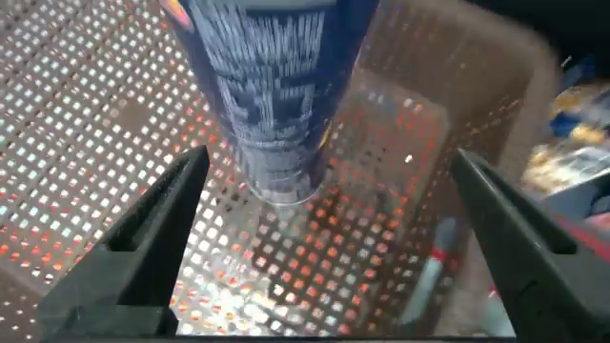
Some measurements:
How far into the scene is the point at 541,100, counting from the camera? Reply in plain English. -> Looks like 0.207 metres.
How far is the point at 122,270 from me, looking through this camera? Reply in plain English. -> It's about 0.075 metres away.
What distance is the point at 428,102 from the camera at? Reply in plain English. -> It's roughly 0.299 metres from the lens.
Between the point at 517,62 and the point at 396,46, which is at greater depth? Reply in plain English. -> I'd go with the point at 396,46.
